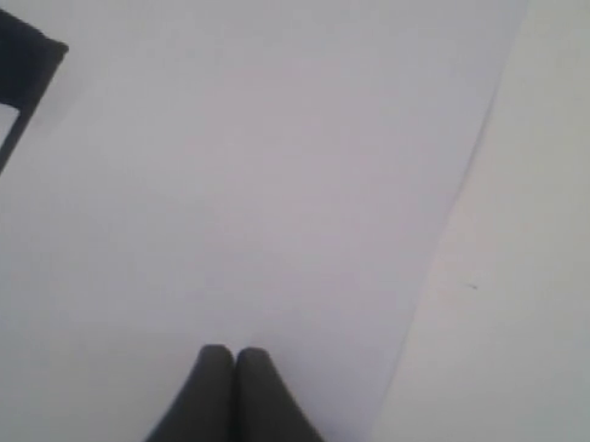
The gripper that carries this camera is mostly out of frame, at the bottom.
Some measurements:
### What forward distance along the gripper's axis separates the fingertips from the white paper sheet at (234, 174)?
Estimated 0.041 m.

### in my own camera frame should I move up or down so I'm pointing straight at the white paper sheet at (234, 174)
The answer is up.

